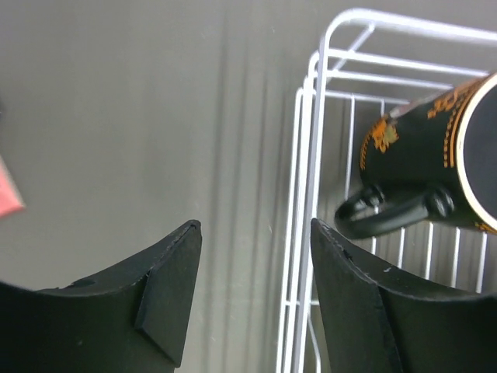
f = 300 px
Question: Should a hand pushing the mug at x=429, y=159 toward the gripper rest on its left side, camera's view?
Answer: No.

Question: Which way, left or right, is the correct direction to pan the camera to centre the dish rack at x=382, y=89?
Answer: Right.

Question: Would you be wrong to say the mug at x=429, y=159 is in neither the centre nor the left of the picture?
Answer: No.

